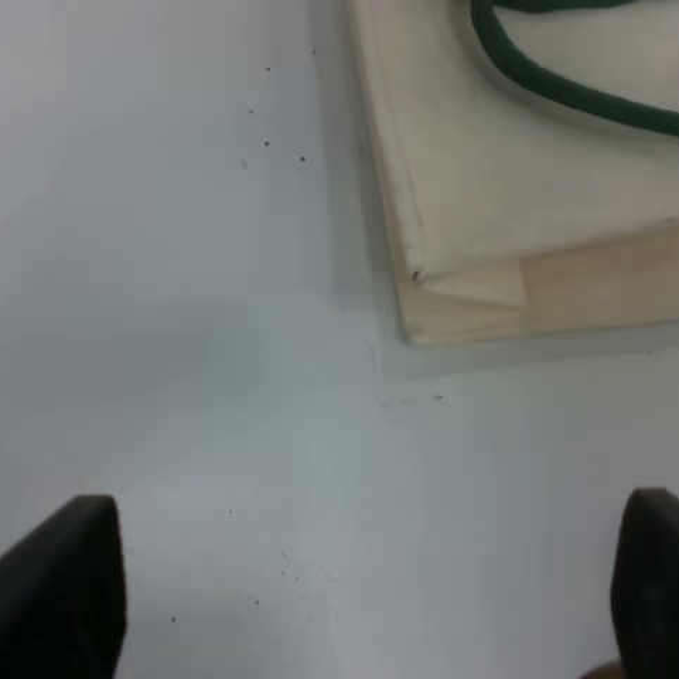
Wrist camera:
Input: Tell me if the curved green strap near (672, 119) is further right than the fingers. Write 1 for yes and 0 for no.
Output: 1
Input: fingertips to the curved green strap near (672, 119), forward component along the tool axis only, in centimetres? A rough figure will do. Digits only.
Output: 29
